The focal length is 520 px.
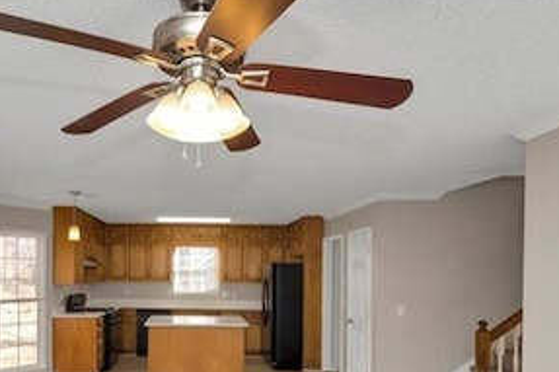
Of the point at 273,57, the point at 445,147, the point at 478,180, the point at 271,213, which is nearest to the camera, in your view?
the point at 273,57

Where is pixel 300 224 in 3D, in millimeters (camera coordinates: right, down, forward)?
(281, 624, 7765)

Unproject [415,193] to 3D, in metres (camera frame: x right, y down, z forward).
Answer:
(1.38, 0.12, 5.54)

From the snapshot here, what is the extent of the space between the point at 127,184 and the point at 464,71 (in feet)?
11.2

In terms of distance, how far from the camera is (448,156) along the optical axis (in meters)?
3.92

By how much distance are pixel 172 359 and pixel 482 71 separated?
4.96 metres

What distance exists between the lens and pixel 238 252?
8721 mm

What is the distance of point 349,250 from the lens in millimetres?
6702

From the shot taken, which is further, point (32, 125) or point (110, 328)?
point (110, 328)

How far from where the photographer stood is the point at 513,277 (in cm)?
562

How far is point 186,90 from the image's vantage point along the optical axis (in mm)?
1327

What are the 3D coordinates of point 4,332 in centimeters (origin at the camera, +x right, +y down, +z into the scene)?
(-337, 179, 586)

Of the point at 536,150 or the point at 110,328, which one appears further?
the point at 110,328

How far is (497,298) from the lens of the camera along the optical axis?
557 centimetres

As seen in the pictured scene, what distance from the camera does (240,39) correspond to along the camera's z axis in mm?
1245

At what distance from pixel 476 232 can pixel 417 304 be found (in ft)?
3.18

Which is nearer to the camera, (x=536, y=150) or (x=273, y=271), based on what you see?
(x=536, y=150)

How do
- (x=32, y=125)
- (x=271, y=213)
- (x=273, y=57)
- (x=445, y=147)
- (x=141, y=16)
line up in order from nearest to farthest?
(x=141, y=16)
(x=273, y=57)
(x=32, y=125)
(x=445, y=147)
(x=271, y=213)

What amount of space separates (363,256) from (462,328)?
1.37 meters

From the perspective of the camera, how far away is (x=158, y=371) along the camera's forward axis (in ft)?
19.4

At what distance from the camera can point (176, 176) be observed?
446cm

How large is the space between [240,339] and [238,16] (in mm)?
5461

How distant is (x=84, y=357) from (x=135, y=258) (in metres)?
2.34
